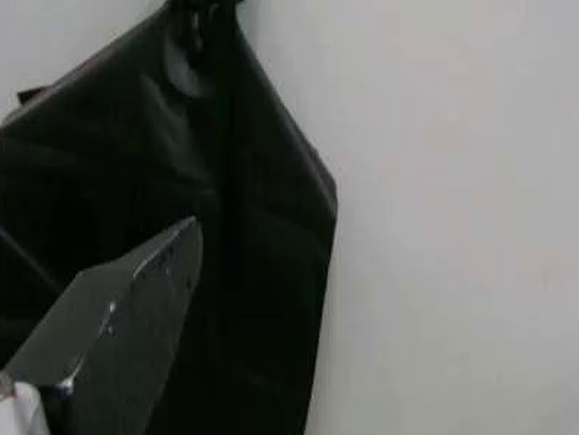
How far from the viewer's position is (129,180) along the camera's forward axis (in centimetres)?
45.0

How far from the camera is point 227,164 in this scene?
444 mm

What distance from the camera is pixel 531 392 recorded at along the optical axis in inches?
18.54

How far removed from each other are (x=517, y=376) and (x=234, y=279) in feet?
0.994

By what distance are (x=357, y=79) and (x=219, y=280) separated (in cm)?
19.6

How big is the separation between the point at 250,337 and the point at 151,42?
21.9cm

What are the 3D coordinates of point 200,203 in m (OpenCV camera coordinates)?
(-0.081, -0.009, 0.451)

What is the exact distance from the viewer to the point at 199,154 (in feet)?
1.472

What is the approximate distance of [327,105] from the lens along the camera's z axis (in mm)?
463

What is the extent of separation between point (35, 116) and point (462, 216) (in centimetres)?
40.3

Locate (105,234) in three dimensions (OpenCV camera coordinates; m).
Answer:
(-0.168, 0.012, 0.456)

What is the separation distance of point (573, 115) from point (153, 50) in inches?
16.06

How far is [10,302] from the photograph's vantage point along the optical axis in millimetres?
463

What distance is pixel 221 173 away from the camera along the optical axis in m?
0.446

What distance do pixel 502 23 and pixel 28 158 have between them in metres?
0.450

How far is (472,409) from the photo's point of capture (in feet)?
1.568

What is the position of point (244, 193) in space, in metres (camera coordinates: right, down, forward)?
(-0.040, -0.016, 0.440)

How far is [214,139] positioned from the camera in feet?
1.464
